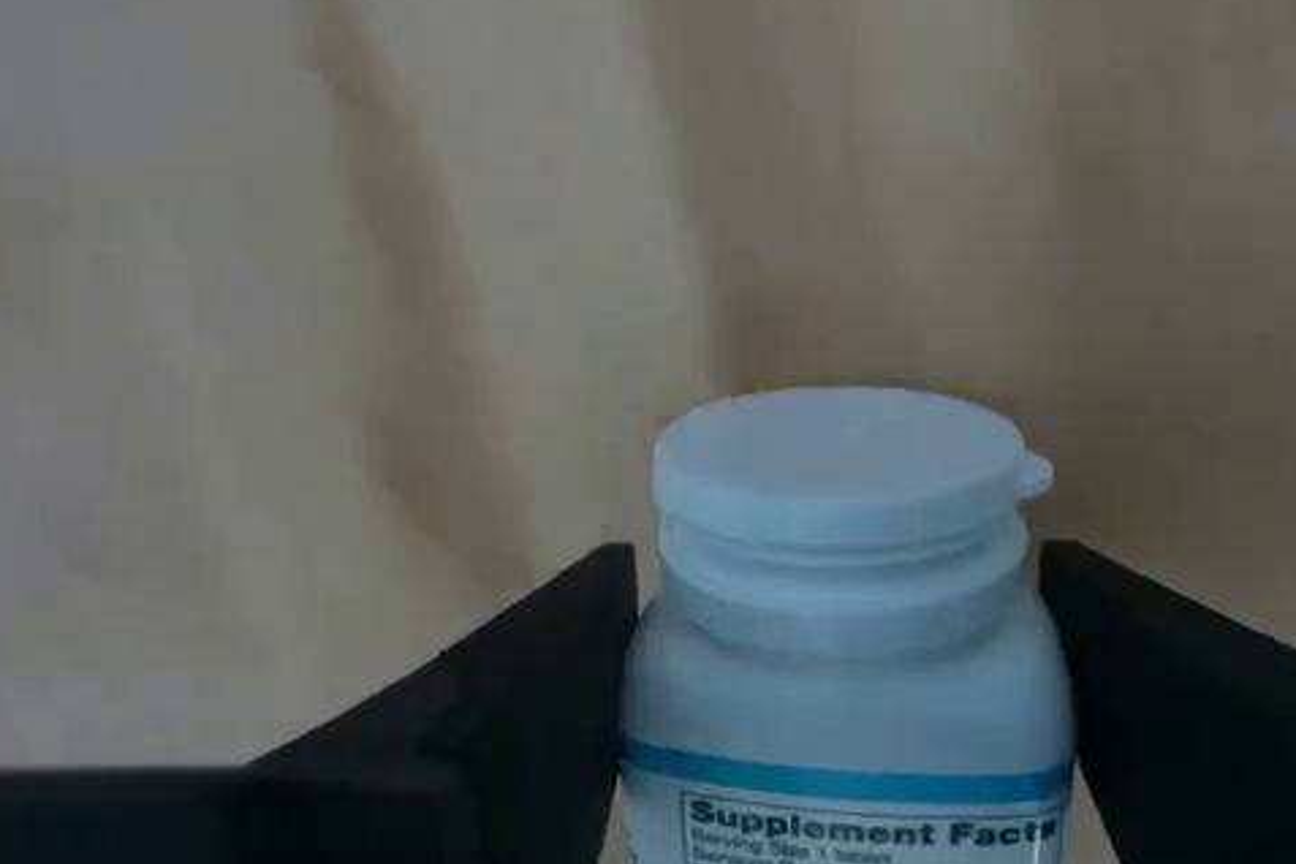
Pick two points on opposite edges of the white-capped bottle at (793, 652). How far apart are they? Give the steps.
Physical size ~ 4.3 cm
Opposite edges: (631, 652), (1060, 652)
Apparent size = 1060 - 631 = 429 px
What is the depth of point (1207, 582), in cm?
10.8
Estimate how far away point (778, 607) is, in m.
0.08
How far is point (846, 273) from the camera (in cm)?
10.9
